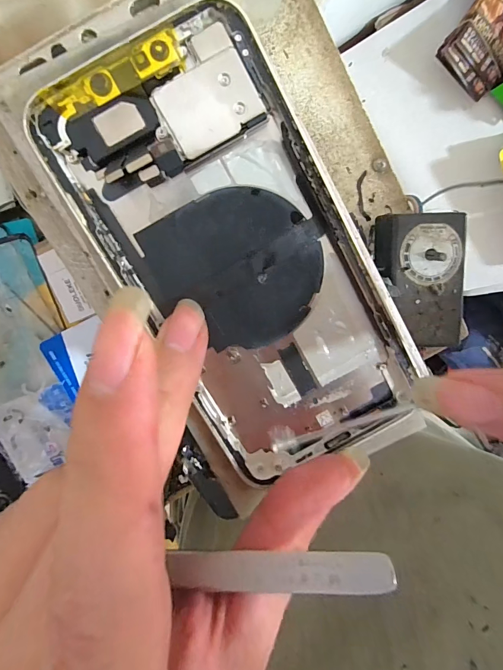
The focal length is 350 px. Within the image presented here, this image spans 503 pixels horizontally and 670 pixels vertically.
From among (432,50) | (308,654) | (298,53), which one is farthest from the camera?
(432,50)

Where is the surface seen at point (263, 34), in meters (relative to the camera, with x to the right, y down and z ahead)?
(0.008, -0.201, 0.200)

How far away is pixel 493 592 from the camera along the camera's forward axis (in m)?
0.226

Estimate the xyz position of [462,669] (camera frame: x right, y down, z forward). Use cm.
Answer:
(10.4, 16.1, 21.2)

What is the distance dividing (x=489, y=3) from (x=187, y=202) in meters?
0.768

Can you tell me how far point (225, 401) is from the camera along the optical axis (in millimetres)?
132

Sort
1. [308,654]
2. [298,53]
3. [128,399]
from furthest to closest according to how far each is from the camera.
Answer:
[308,654]
[298,53]
[128,399]

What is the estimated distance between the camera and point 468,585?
0.233 m

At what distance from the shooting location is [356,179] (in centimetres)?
23.5

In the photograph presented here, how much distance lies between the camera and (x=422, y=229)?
0.221 m

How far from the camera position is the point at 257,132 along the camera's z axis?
10.0cm

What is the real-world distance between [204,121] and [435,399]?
0.331 ft

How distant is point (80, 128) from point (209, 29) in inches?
1.84

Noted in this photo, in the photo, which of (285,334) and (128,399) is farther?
(285,334)

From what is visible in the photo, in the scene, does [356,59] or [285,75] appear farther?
[356,59]

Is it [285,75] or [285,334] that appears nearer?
[285,334]

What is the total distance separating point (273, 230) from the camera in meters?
0.111

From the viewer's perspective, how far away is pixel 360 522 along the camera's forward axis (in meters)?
0.276

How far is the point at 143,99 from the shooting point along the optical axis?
0.090m

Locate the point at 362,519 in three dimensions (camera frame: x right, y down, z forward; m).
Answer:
(0.076, 0.123, 0.276)

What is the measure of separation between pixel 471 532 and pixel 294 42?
0.329 meters

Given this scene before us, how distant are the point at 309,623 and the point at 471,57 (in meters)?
0.776

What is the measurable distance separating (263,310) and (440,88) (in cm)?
75.6
